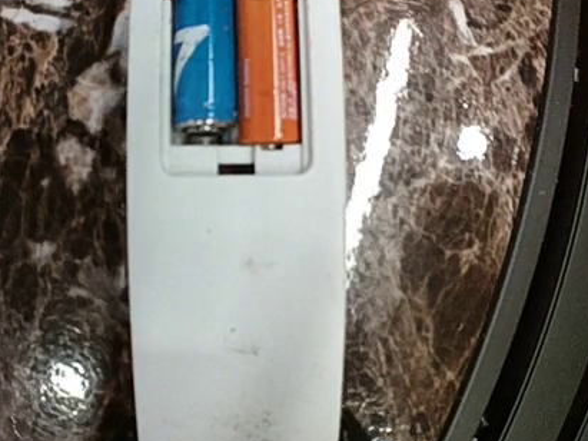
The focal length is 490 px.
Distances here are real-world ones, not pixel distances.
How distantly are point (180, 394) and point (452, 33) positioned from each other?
0.09 meters

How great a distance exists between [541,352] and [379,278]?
0.166ft

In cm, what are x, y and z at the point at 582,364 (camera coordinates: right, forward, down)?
(7.9, 11.5, 4.0)

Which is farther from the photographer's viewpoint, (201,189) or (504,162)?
(504,162)

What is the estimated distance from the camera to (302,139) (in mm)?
77

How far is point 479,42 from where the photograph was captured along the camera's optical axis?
0.10 metres

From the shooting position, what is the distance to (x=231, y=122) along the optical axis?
0.08 meters

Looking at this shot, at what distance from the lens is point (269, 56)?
7.5 cm

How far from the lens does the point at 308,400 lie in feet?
0.26

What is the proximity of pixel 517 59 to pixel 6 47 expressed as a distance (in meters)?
0.12

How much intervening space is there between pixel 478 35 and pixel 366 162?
0.138 feet

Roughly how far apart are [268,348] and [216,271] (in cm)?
1.5

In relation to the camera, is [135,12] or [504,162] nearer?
[135,12]

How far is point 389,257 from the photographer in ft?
0.34

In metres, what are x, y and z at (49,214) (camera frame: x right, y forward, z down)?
(-0.049, 0.091, -0.001)

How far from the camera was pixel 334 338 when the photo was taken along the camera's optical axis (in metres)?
0.08

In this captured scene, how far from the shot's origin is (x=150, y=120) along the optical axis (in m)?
0.07

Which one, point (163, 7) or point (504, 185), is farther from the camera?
point (504, 185)

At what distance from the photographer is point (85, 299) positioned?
0.306ft

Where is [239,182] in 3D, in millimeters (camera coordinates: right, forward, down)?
(-8, 76, -6)
